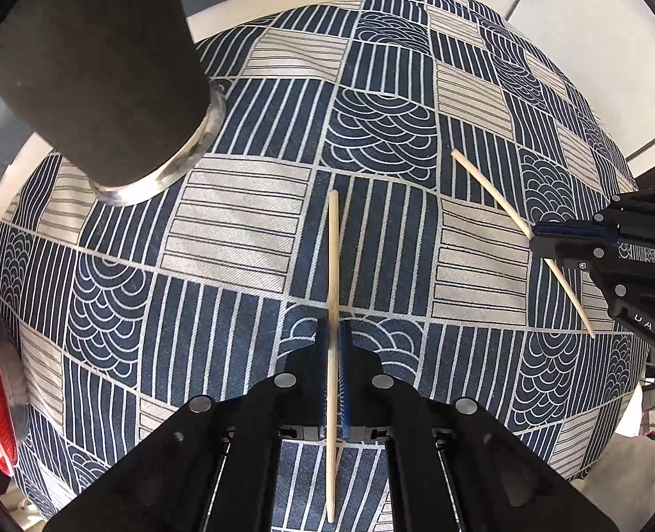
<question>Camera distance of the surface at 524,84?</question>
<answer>The range from the camera to the surface at 524,84 is 7.4 in.</answer>
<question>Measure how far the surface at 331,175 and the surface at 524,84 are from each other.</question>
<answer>The distance separating the surface at 331,175 and the surface at 524,84 is roughly 10.4 in.</answer>
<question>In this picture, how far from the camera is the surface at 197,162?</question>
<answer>The depth at the surface at 197,162 is 5.6 in.</answer>
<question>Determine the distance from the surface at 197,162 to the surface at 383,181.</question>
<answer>From the surface at 197,162 to the surface at 383,181 it is 4.4 in.</answer>
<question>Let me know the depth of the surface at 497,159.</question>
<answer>Looking through the camera, the surface at 497,159 is about 6.3 in away.</answer>
